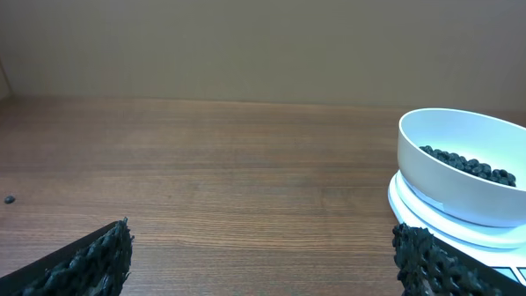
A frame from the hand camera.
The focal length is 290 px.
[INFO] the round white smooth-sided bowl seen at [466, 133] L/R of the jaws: Right
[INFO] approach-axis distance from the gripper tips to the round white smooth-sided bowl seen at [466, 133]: 264 millimetres
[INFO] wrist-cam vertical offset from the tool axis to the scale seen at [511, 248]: Down by 144 millimetres
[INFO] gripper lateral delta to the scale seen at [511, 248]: Right by 232 millimetres
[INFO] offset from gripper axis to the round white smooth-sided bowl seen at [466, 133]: Right by 255 millimetres / down by 85 millimetres
